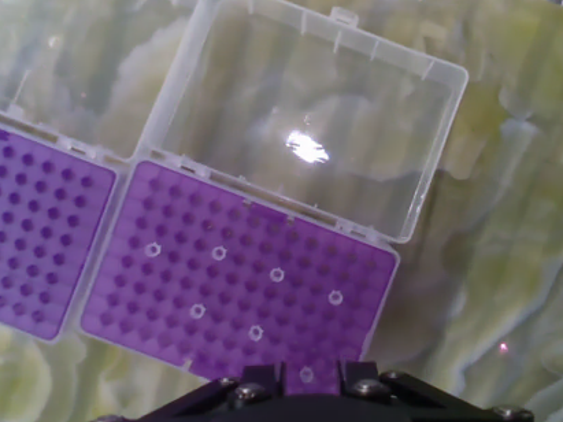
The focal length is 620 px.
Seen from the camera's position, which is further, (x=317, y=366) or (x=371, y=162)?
(x=371, y=162)

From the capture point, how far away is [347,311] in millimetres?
262

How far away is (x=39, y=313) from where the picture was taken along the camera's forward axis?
0.899ft

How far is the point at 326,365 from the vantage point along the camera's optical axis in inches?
10.41

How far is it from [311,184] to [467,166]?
0.077 metres

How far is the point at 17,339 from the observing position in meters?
0.324

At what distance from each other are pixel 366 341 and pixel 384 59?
0.134 metres

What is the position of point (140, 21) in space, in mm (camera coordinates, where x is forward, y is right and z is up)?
(306, -68, 92)

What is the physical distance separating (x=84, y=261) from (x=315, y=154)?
11.7 centimetres

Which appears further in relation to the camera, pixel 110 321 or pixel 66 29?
pixel 66 29

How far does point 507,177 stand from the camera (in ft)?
0.971

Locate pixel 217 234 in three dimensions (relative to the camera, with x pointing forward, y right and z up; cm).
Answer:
(26.5, -2.7, -1.0)

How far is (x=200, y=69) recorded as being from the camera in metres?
0.305

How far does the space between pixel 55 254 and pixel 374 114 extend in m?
0.158

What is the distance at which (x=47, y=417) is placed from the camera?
0.326m

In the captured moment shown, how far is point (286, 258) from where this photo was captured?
0.862ft

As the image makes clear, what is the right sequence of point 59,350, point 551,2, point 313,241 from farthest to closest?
1. point 59,350
2. point 551,2
3. point 313,241

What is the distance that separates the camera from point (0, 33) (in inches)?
12.30

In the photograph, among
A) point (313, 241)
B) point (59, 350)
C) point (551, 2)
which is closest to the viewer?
point (313, 241)

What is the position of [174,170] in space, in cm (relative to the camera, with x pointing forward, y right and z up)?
(26.8, -4.6, 1.7)

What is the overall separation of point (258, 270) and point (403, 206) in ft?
0.275

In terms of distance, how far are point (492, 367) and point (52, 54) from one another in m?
0.266
